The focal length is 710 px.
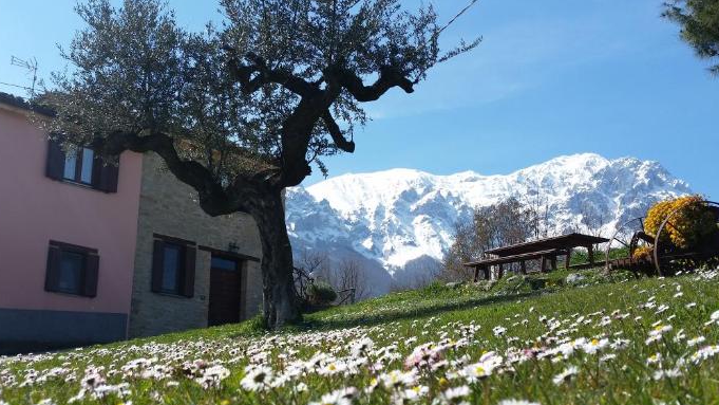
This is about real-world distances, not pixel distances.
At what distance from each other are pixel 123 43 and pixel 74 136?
2774 millimetres

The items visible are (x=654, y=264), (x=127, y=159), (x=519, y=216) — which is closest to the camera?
(x=654, y=264)

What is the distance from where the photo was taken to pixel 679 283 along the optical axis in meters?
10.0

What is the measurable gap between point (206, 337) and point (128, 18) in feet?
27.0

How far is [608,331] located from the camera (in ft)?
17.5

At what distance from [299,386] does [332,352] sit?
1.43 m

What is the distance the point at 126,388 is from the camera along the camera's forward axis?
4.02 metres

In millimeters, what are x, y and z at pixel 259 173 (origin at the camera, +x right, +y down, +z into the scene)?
(-2379, -675, 16676)

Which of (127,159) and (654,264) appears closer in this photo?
(654,264)

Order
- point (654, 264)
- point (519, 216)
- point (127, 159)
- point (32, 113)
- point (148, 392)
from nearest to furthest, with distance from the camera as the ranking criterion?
point (148, 392) → point (654, 264) → point (32, 113) → point (127, 159) → point (519, 216)

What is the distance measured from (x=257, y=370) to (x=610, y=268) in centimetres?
1559

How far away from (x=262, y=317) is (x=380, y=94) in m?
5.96

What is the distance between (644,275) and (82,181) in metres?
17.1

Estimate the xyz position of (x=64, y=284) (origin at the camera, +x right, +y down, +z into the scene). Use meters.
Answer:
(-9.51, 2.66, 22.13)

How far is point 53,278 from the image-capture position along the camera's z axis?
70.2ft

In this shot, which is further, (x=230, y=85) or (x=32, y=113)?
(x=32, y=113)

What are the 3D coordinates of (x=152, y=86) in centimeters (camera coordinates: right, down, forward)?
(-496, -279, 1670)

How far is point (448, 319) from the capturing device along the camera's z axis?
9.98 metres

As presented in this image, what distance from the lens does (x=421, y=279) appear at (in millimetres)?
65890

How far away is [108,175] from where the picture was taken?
77.1ft

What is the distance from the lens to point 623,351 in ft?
12.9

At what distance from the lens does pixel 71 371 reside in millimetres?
6749
